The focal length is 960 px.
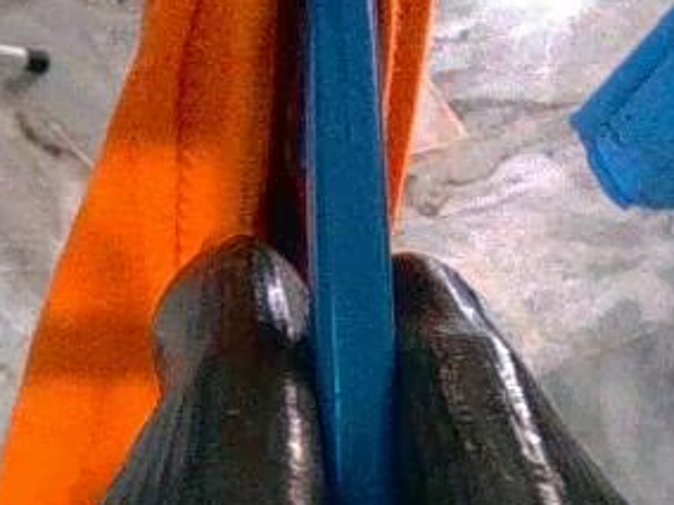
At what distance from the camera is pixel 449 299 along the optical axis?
80mm

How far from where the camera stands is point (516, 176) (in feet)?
3.659

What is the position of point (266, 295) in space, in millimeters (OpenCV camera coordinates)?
(-6, 3, 79)

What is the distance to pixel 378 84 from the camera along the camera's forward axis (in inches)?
3.43

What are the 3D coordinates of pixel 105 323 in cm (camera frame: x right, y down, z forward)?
(-3.0, 0.9, 12.4)

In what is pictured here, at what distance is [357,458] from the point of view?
6.9cm

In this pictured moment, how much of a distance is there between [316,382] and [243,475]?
13 mm

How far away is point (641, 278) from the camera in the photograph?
107.2 cm

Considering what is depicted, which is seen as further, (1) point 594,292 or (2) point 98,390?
(1) point 594,292

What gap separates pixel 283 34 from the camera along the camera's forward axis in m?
0.104

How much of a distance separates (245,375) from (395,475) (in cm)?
1.3

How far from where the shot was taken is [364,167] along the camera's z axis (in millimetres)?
82

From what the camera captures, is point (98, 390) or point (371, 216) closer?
point (371, 216)

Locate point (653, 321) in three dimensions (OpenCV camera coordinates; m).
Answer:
(0.329, 0.072, 1.043)

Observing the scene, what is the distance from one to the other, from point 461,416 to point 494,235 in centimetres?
100.8

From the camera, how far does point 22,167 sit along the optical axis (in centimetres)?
99.9

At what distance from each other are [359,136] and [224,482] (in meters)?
0.035

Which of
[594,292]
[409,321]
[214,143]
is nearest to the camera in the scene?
[409,321]

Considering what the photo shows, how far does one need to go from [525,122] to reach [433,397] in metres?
1.128

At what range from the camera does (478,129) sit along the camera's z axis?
45.01 inches

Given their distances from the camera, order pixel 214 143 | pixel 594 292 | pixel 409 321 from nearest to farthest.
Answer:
pixel 409 321, pixel 214 143, pixel 594 292

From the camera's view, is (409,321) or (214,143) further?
(214,143)
